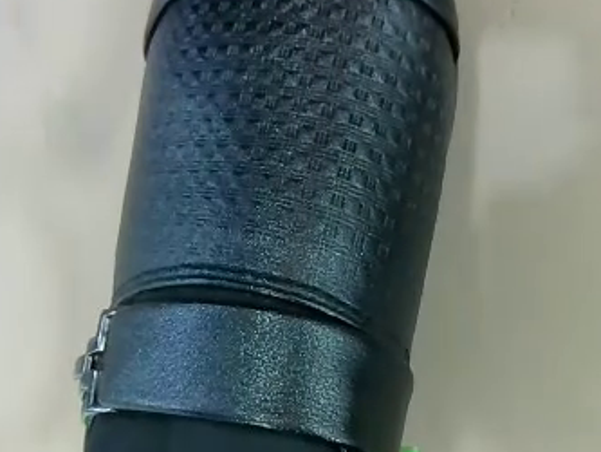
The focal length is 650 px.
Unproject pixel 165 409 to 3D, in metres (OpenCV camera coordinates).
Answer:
(-0.023, 0.030, 0.106)

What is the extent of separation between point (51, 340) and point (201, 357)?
0.614 ft

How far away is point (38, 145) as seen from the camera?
0.24m

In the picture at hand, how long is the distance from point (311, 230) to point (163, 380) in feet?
0.12

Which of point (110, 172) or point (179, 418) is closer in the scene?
point (179, 418)

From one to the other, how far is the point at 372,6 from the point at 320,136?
0.03m

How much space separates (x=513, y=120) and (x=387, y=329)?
9.4 cm

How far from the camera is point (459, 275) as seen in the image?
0.20 meters

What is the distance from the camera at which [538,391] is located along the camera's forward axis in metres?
0.20

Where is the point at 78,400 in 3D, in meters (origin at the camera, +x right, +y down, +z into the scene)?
(-0.099, 0.074, 0.272)

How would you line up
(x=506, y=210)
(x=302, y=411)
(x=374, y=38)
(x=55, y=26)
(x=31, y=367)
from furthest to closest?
(x=31, y=367) > (x=55, y=26) > (x=506, y=210) > (x=374, y=38) > (x=302, y=411)

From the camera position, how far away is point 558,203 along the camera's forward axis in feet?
0.60

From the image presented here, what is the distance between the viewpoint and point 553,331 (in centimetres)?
19.4

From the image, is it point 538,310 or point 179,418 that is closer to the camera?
point 179,418

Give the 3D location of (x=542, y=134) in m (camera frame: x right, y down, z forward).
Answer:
(0.070, -0.028, 0.182)

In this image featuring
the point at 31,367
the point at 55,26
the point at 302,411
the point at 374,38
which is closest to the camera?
the point at 302,411

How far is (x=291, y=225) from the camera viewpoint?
0.379ft

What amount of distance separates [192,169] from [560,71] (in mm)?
113

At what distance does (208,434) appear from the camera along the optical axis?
0.10m

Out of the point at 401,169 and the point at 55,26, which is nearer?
the point at 401,169

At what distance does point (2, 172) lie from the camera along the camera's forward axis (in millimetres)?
255

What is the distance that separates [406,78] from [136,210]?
0.197 ft

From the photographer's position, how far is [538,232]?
18.9 centimetres
